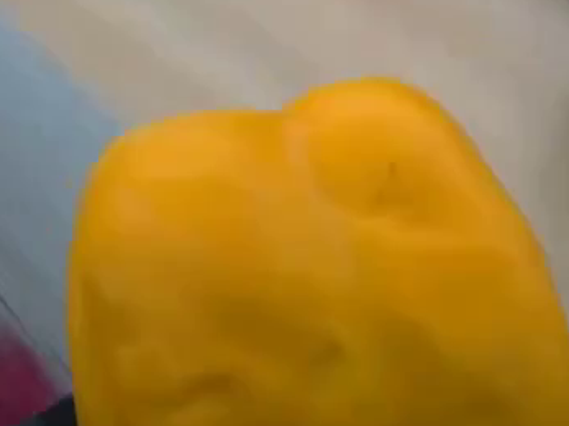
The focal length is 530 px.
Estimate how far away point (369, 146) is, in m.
0.068
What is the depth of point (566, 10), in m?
0.226
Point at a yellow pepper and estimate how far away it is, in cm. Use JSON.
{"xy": [322, 321], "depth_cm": 6.3}
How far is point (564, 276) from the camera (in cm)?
21.1
